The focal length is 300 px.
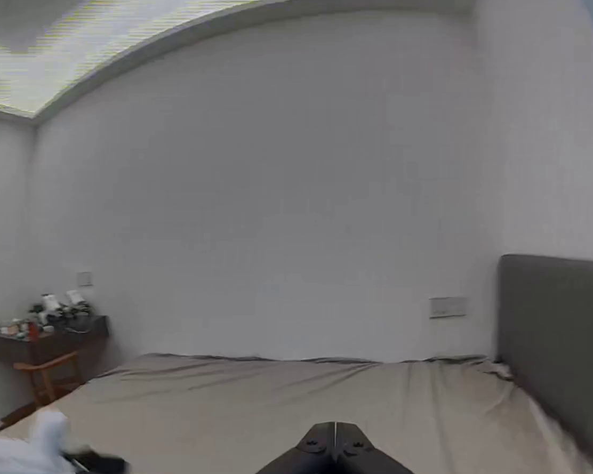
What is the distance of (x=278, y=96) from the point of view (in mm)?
1462

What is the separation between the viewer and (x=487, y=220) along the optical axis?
121.6 centimetres

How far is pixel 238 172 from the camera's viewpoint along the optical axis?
149.3 centimetres

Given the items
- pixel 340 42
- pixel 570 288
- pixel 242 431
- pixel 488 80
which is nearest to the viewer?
pixel 570 288

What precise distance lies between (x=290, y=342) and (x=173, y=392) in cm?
60.6

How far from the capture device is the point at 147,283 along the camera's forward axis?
1.61 meters

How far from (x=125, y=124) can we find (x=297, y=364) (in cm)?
175.1

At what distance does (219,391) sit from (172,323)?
0.63 meters

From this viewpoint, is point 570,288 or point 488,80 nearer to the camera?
point 570,288

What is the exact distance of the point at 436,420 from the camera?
74.0cm

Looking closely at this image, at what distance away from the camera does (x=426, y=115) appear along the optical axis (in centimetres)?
129.9

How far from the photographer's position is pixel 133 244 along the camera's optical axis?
1641 millimetres

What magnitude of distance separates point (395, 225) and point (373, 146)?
0.38m

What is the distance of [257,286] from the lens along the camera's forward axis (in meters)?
1.46

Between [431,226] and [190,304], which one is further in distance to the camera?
[190,304]

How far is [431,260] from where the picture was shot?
1.27 meters

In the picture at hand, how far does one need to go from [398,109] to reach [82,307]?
2.15 m

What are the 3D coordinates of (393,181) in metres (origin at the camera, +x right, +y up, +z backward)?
(0.428, 0.265, -1.325)

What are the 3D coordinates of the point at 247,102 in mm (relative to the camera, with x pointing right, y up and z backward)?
(-262, 705, -1496)

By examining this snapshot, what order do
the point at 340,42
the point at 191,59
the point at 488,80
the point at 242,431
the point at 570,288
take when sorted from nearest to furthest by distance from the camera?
the point at 570,288
the point at 242,431
the point at 488,80
the point at 340,42
the point at 191,59

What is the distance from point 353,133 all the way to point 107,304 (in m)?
1.75

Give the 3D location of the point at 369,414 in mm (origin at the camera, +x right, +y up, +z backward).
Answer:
(230, -569, -843)

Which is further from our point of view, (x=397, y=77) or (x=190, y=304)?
(x=190, y=304)
